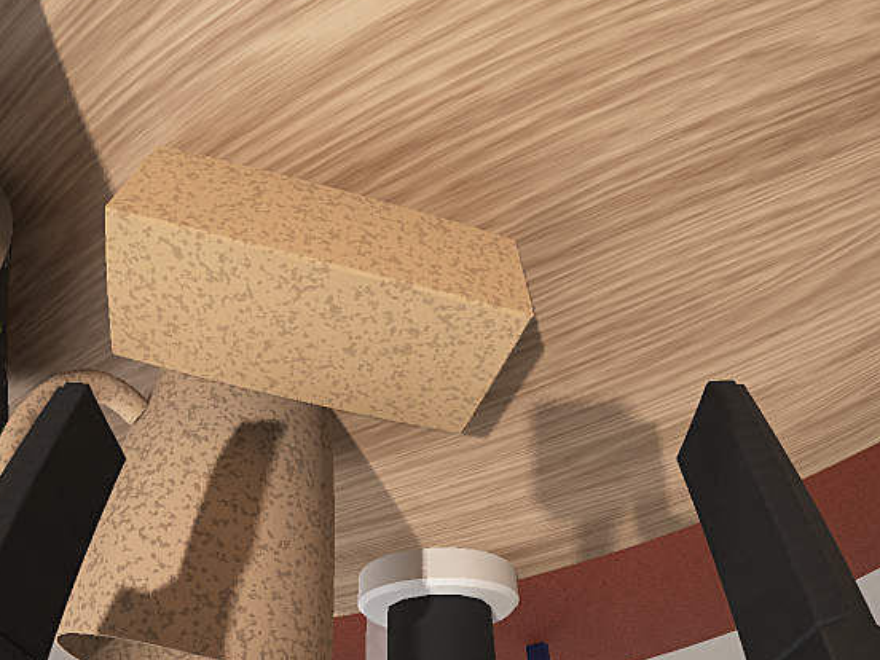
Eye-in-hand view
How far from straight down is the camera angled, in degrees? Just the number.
42

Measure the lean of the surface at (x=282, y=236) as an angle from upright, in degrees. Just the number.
0

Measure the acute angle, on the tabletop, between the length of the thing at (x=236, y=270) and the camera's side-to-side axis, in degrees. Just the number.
20

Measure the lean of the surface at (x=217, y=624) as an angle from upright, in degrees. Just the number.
0

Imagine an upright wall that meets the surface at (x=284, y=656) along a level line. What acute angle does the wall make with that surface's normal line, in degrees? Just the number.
90

